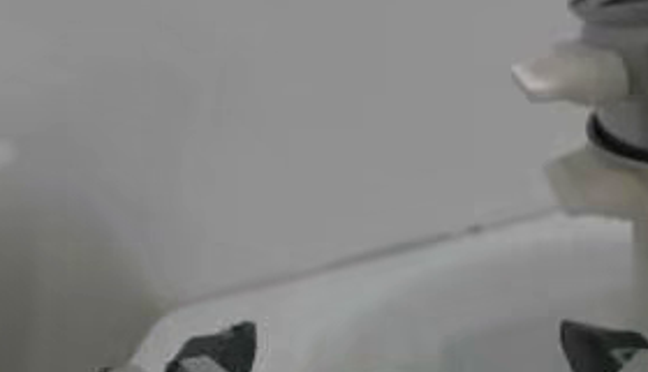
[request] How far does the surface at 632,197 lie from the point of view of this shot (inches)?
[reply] Around 14 in
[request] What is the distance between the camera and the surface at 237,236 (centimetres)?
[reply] Around 75 cm
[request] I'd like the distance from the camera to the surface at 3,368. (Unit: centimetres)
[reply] Around 80 cm
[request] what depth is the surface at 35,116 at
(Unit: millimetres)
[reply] Around 726 mm
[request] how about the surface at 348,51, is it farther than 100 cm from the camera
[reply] No
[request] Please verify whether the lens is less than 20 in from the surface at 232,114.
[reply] No
